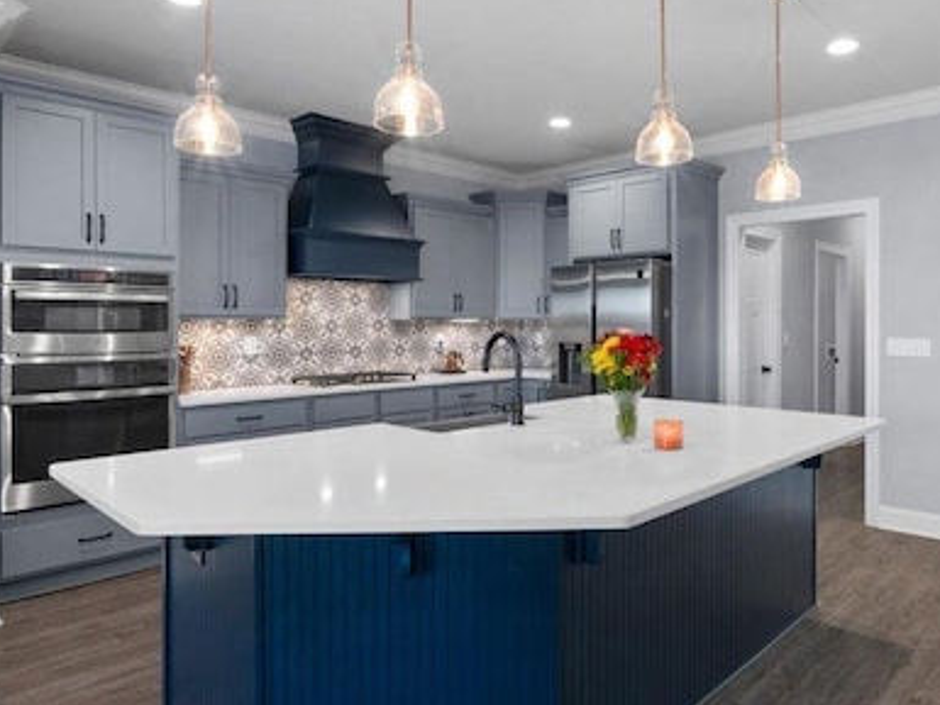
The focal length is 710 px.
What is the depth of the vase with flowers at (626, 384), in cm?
238.5
